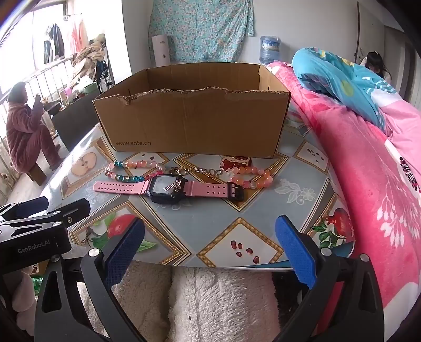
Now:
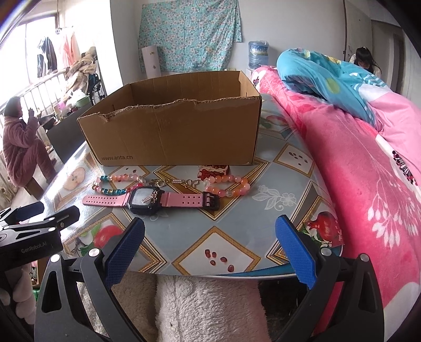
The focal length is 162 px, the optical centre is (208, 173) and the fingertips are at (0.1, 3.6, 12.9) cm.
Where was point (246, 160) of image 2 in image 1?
[269, 153]
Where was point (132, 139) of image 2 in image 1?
[153, 124]
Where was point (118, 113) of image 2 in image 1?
[140, 96]
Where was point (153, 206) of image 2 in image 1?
[176, 195]
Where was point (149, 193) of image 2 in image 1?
[172, 181]
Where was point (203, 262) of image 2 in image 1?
[229, 253]
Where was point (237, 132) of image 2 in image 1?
[264, 125]
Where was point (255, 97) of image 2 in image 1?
[285, 92]
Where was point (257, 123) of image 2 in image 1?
[283, 118]
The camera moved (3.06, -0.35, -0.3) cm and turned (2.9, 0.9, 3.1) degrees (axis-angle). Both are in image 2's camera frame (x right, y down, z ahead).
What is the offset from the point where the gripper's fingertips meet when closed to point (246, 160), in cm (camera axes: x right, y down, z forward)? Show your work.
In image 1: (269, 153)
Lens distortion: too large to triangulate
Depth by eye ≈ 25.4 cm
Right of the camera ≈ 6.2 cm
Down from the camera ≈ -2.1 cm
Offset = (right, down, depth) − fingertips = (6.2, -2.1, 25.4) − (0.1, 3.6, 12.9) = (6.1, -5.7, 12.5) cm
Between the fingers? no
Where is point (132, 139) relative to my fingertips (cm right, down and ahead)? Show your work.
In image 1: (153, 124)
Lens distortion: too large to triangulate
Depth by eye ≈ 23.6 cm
Right of the camera ≈ -12.2 cm
Down from the camera ≈ -5.5 cm
Offset = (right, down, depth) − fingertips = (-12.2, -5.5, 23.6) − (0.1, 3.6, 12.9) = (-12.3, -9.1, 10.7) cm
Between the fingers? no
